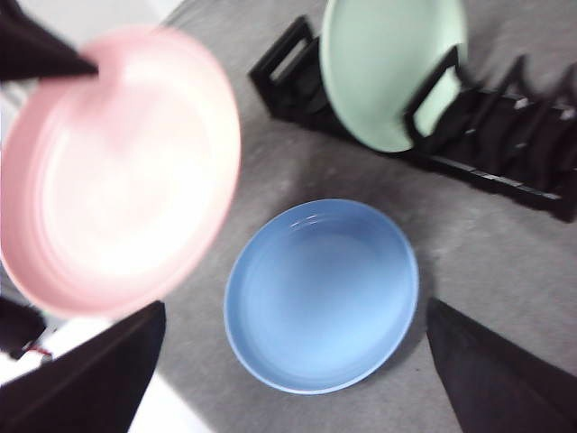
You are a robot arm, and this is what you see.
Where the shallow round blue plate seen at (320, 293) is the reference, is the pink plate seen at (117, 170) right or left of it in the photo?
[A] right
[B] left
[B] left
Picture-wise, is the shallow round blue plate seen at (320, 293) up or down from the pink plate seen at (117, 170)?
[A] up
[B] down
[B] down
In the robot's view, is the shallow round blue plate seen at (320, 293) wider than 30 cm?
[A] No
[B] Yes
[A] No
